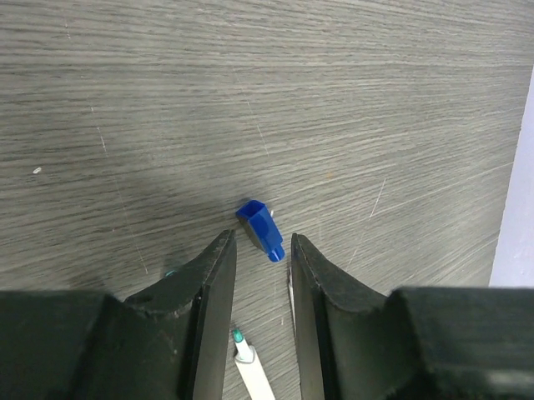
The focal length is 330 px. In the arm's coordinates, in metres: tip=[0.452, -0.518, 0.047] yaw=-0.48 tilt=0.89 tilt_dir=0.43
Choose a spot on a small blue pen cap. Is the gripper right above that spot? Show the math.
Small blue pen cap: pixel (254, 217)
Spot straight below the gripper: (254, 234)
Error right in the image ~ 0.000 m
Error up in the image ~ 0.009 m
Image right, in the arm's axes = (cos(yaw), sin(yaw)) = (cos(-0.48), sin(-0.48)) = (0.887, -0.462)
Image up, in the arm's axes = (-sin(yaw), cos(yaw)) = (0.462, 0.887)
Move = error right * image right + error up * image up = 0.000 * (0.887, -0.462) + 0.009 * (0.462, 0.887) = (0.004, 0.008) m
Goal = tip + move = (0.452, -0.518) + (0.004, 0.008) = (0.456, -0.510) m
Length of the move = sqrt(0.004**2 + 0.008**2) = 0.009 m
Lined up (within 0.02 m)? 0.009 < 0.02, so yes
